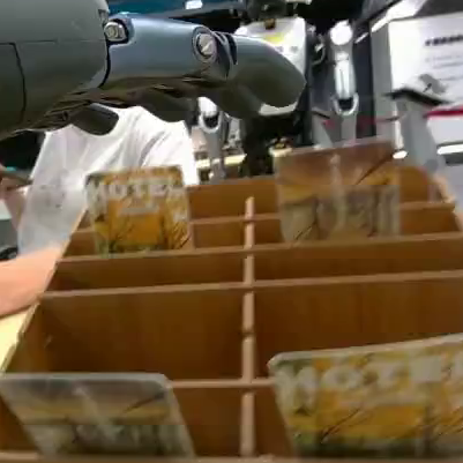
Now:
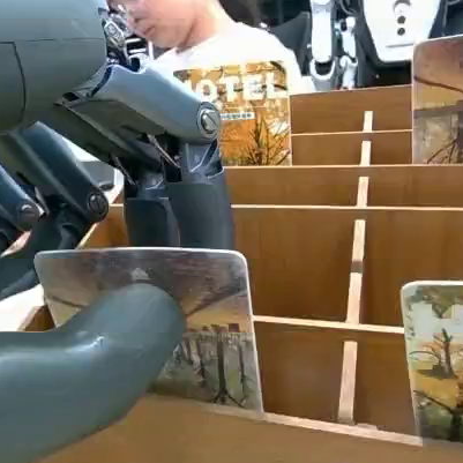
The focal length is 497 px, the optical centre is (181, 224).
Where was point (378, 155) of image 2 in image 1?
[258, 236]
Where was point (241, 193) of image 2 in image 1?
[154, 274]
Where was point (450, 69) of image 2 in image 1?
[303, 174]
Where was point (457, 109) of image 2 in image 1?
[311, 201]
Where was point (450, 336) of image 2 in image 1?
[304, 388]
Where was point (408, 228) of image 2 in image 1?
[283, 298]
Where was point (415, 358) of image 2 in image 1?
[285, 405]
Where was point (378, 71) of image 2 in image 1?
[258, 122]
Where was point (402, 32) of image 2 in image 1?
hidden
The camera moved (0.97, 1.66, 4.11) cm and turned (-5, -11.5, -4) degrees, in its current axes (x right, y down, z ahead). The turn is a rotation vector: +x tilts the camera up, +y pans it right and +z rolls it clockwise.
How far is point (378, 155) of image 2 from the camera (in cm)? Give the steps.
Match in image 1: (258, 236)
Lens distortion: small
With the camera's turn undone = (258, 236) rotated by (5, 11.5, 4) degrees = (366, 201)
Disparity in y = 201 - 155 = 46 px
Pixels from centre = 201 - 224 = -23 px
Depth = (focal length * move down - pixels from centre * move ahead) / disparity = (497 * 1.66 - (-23) * 4.11) / 46 = (825.02 - (-94.53)) / 46 = 919.55 / 46 = 20.0 cm
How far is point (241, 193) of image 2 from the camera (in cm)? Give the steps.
Match in image 1: (154, 274)
Lens distortion: small
With the camera's turn undone = (154, 274) rotated by (5, 11.5, 4) degrees = (252, 232)
Disparity in y = 232 - 193 = 39 px
Pixels from centre = 232 - 224 = 8 px
Depth = (focal length * move down - pixels from centre * move ahead) / disparity = (497 * 1.66 - 8 * 4.11) / 39 = (825.02 - 32.88) / 39 = 792.14 / 39 = 20.3 cm
